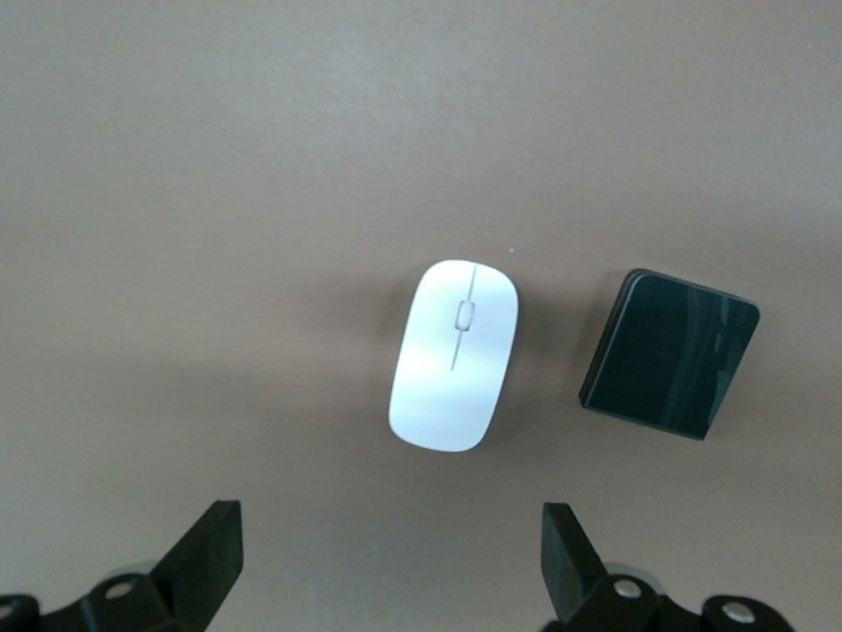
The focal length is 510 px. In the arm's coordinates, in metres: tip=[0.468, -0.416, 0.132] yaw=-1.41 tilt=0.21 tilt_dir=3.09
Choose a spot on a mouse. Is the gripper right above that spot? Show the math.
Mouse: pixel (457, 342)
Spot straight below the gripper: (416, 368)
Error right in the image ≈ 0.022 m
Error up in the image ≈ 0.016 m
Image right, in the arm's axes = (cos(yaw), sin(yaw)) = (cos(-1.41), sin(-1.41)) = (0.160, -0.987)
Image up, in the arm's axes = (-sin(yaw), cos(yaw)) = (0.987, 0.160)
Move = error right × image right + error up × image up = 0.022 × (0.160, -0.987) + 0.016 × (0.987, 0.160) = (0.019, -0.019) m
New position = tip + move = (0.468, -0.416) + (0.019, -0.019) = (0.487, -0.435) m
Length of the move = √(0.019² + (-0.019)²) = 0.027 m
Lined up (within 0.02 m)? 0.027 ≥ 0.02, so no
